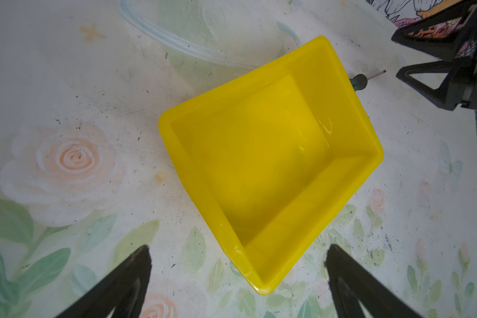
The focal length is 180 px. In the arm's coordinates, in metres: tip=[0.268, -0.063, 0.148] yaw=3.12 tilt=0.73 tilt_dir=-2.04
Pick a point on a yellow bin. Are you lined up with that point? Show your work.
Yellow bin: at (273, 146)
Going straight down, the gripper lands at: (210, 232)
Gap right in the picture ≈ 0.106 m
Gap up in the picture ≈ 0.092 m
Picture right, in the arm's axes = (cos(yaw), sin(yaw)) = (cos(3.12), sin(3.12)) = (-1.000, 0.022)
Picture up, in the arm's axes = (-sin(yaw), cos(yaw)) = (-0.022, -1.000)
Move = gap right × picture right + gap up × picture up = 0.106 × (-1.000, 0.022) + 0.092 × (-0.022, -1.000) = (-0.108, -0.090) m
Goal = tip + move = (0.268, -0.063) + (-0.108, -0.090) = (0.160, -0.153) m
Distance to move = √((-0.108)² + (-0.090)²) = 0.141 m
Lined up (within 0.02 m)? 0.141 ≥ 0.02, so no
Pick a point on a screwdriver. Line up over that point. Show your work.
Screwdriver: at (359, 81)
Going straight down, the gripper lands at: (210, 232)
Gap right in the picture ≈ 0.273 m
Gap up in the picture ≈ 0.211 m
Picture right, in the arm's axes = (cos(yaw), sin(yaw)) = (cos(3.12), sin(3.12)) = (-1.000, 0.022)
Picture up, in the arm's axes = (-sin(yaw), cos(yaw)) = (-0.022, -1.000)
Move = gap right × picture right + gap up × picture up = 0.273 × (-1.000, 0.022) + 0.211 × (-0.022, -1.000) = (-0.278, -0.205) m
Goal = tip + move = (0.268, -0.063) + (-0.278, -0.205) = (-0.010, -0.268) m
Distance to move = √((-0.278)² + (-0.205)²) = 0.345 m
Lined up already (within 0.02 m)? 0.345 ≥ 0.02, so no
